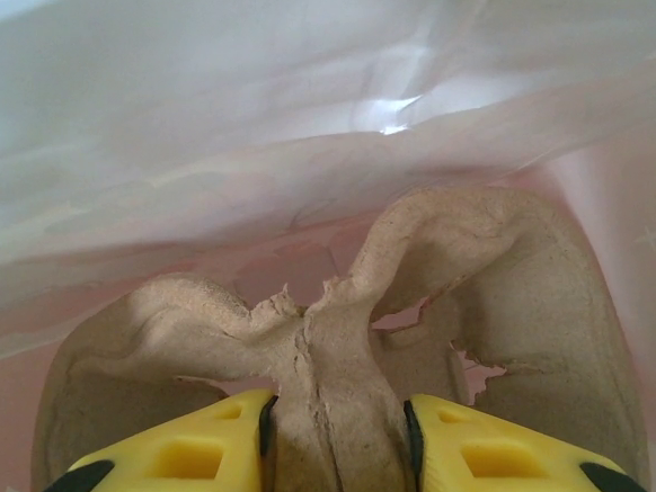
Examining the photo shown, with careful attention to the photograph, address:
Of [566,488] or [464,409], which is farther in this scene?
[464,409]

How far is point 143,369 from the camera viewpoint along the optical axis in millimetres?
100

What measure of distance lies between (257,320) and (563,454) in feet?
0.171

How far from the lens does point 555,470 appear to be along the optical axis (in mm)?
60

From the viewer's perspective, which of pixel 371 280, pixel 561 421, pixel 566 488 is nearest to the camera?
pixel 566 488

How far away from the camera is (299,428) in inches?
2.69

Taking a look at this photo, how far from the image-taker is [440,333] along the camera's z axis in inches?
4.76

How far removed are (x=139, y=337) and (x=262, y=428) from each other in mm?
37

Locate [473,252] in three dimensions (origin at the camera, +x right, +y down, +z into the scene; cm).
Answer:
(3.2, 0.2, 9.7)

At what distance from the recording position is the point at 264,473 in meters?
0.073

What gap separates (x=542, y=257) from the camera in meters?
0.106

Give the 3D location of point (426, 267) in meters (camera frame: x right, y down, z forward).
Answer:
(0.023, 0.005, 0.101)

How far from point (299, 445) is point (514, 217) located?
0.220 feet

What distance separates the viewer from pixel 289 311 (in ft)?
0.246

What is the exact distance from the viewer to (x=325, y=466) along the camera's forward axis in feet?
0.219

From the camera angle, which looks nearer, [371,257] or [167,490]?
[167,490]

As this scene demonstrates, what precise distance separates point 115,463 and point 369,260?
0.050 m

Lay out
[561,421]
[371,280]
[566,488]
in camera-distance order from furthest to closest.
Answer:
1. [561,421]
2. [371,280]
3. [566,488]

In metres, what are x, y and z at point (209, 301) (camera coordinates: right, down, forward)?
(-0.022, 0.010, 0.083)

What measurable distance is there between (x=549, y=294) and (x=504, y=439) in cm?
5.1

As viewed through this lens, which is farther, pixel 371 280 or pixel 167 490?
pixel 371 280

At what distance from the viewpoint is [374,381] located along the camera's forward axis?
7.4 cm
